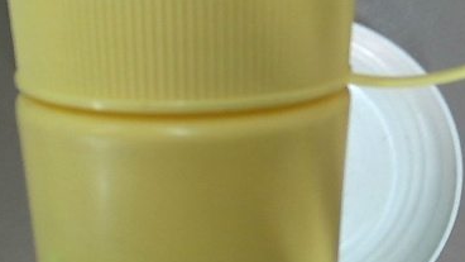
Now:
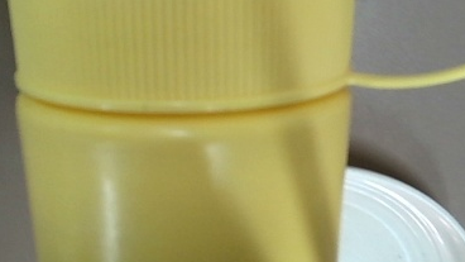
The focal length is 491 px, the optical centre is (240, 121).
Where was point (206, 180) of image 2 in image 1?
moved
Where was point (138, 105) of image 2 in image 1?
moved
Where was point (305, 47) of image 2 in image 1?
moved
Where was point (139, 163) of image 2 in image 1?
moved
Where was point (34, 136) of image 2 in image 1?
on the gripper
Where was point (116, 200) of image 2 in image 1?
moved
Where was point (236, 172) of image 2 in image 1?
moved
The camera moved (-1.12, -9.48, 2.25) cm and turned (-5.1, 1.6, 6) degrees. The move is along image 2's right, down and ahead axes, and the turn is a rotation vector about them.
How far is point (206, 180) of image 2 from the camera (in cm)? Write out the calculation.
In image 1: it moved, so can't triangulate
Depth by eye ≈ 6.9 cm
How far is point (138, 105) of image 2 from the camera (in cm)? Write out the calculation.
In image 1: it moved, so can't triangulate
Depth by eye ≈ 6.6 cm
